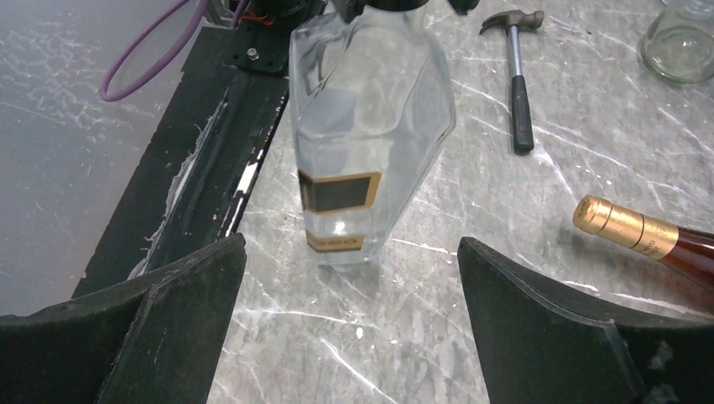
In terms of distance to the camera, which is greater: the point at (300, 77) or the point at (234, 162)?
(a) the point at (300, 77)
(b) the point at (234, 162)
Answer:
(b) the point at (234, 162)
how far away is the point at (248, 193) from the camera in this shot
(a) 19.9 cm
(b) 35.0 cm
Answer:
(b) 35.0 cm
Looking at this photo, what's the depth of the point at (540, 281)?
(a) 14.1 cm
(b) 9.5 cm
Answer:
(b) 9.5 cm
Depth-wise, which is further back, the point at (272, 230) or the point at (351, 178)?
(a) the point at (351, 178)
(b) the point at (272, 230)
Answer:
(b) the point at (272, 230)
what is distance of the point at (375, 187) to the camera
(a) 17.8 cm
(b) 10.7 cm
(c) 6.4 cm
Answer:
(a) 17.8 cm
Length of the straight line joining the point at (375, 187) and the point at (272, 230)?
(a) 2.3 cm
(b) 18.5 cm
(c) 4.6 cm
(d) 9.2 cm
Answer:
(b) 18.5 cm
